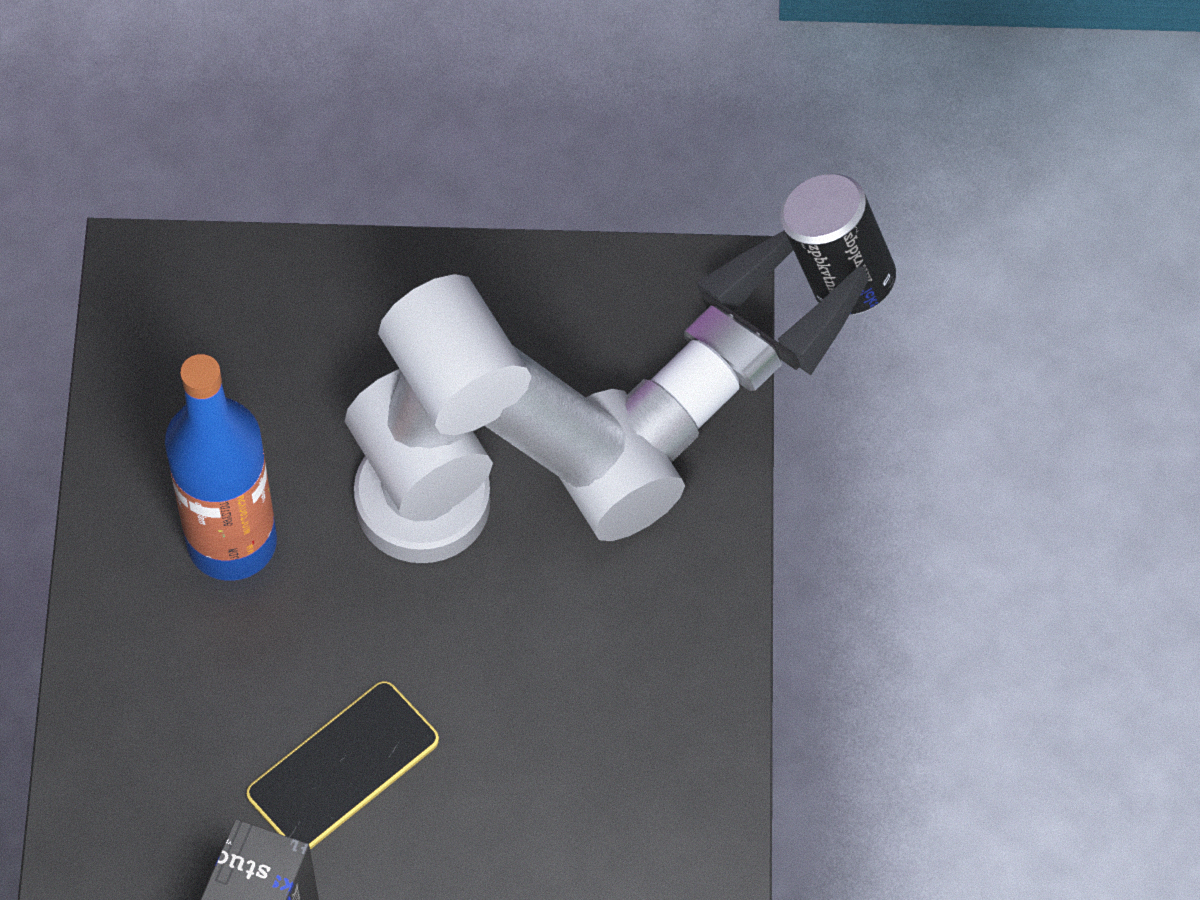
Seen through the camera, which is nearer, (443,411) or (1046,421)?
(443,411)

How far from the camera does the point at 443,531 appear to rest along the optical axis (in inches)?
120.04

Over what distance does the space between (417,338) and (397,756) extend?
35.8cm

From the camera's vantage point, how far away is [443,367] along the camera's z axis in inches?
112.35

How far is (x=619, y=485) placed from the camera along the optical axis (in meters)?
3.006

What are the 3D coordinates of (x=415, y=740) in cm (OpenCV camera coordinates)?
(-15.0, 23.7, 299.4)

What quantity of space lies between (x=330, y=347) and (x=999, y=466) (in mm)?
994

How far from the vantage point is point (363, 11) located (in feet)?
13.633

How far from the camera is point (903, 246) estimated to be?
4.024 metres

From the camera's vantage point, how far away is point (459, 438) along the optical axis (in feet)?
9.689

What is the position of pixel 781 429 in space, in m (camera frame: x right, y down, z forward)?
(0.194, -0.022, 3.922)

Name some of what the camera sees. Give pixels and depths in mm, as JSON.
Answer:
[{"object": "bottle", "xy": [220, 477], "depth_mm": 2897}]

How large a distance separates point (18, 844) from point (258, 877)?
3.181 ft

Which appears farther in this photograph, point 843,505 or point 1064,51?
point 1064,51

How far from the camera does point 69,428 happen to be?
312.8 centimetres

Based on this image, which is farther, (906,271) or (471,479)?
(906,271)

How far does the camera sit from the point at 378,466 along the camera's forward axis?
117.06 inches

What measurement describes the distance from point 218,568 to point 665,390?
1.310 ft
